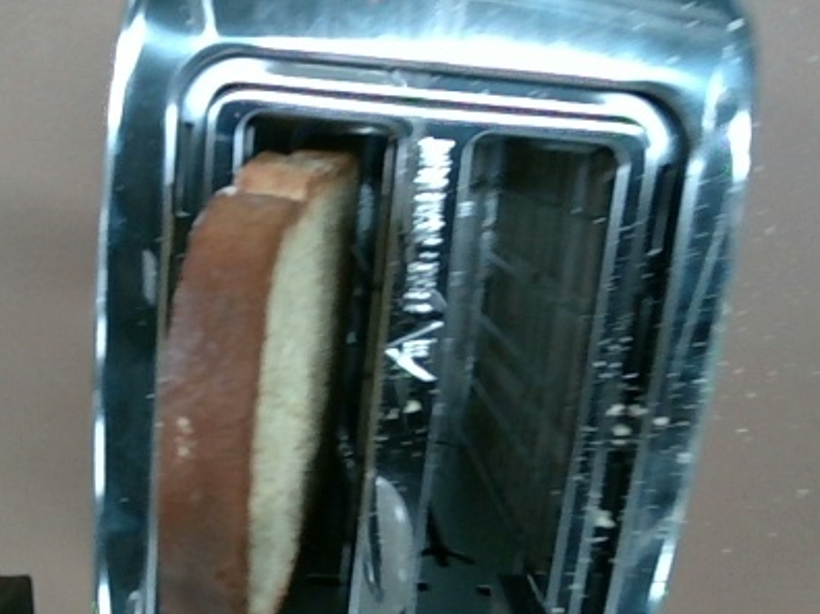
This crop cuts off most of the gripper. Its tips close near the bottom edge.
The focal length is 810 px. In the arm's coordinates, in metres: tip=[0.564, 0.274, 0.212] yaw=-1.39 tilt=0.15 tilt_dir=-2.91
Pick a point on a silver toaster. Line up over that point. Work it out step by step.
Silver toaster: pixel (526, 54)
Where the gripper would land: (263, 595)
Gap right in the picture: about 0.058 m
Gap up in the picture: about 0.107 m
Picture right, in the arm's axes = (cos(yaw), sin(yaw)) = (cos(-1.39), sin(-1.39)) = (0.180, -0.984)
Picture up, in the arm's axes = (-sin(yaw), cos(yaw)) = (0.984, 0.180)
Move = gap right * picture right + gap up * picture up = 0.058 * (0.180, -0.984) + 0.107 * (0.984, 0.180) = (0.116, -0.038) m
Goal = tip + move = (0.564, 0.274) + (0.116, -0.038) = (0.680, 0.236) m
Distance to move = sqrt(0.116^2 + (-0.038)^2) = 0.122 m
Lined up before the move (within 0.02 m)? 0.122 >= 0.02, so no
